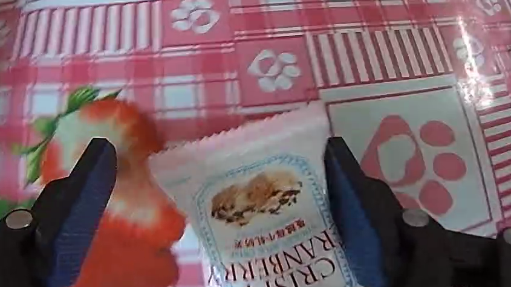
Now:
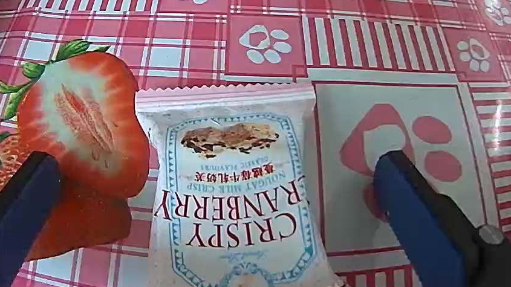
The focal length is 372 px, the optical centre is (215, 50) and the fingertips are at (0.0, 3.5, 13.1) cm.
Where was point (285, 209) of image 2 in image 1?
[322, 255]
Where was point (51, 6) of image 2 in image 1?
[47, 51]
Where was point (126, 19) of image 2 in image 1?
[130, 59]
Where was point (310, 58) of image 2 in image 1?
[320, 79]
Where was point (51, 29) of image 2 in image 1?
[53, 78]
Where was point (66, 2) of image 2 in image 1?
[62, 44]
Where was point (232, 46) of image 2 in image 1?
[243, 77]
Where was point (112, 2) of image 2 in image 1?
[111, 40]
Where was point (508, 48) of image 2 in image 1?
[500, 38]
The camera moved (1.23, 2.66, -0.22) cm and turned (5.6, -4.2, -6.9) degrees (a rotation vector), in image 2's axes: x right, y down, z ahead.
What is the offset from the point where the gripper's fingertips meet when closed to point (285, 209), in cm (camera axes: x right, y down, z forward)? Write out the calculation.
Same point in image 1: (322, 255)
Lens distortion: too large to triangulate
Depth by eye ≈ 8.4 cm
Right of the camera ≈ 1.7 cm
Down from the camera ≈ 3.9 cm
From the fingertips = (right, down, depth) - fingertips = (1.7, 3.9, 8.4) - (0.0, 3.5, 13.1) = (1.7, 0.4, -4.7) cm
Is that point where the fingertips would close? maybe
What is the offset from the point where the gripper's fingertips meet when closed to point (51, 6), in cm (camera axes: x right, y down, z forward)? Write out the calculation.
Same point in image 1: (47, 51)
Lens distortion: large, but it mostly cancels out here
Without the rotation = (47, 51) rotated by (-5.6, 4.2, 6.9) degrees = (77, 69)
Disparity in y = 69 - 6 = 63 px
Pixels from centre = 69 - 50 = 19 px
Depth = (focal length * move down - pixels from centre * move ahead) / disparity = (372 * 2.66 - 19 * (-0.22)) / 63 = (989.52 - (-4.18)) / 63 = 993.7 / 63 = 15.8 cm
Right of the camera ≈ -7.5 cm
Down from the camera ≈ -2.0 cm
From the fingertips = (right, down, depth) - fingertips = (-7.5, -2.0, 15.8) - (0.0, 3.5, 13.1) = (-7.5, -5.5, 2.7) cm
Is that point where the fingertips would close? no
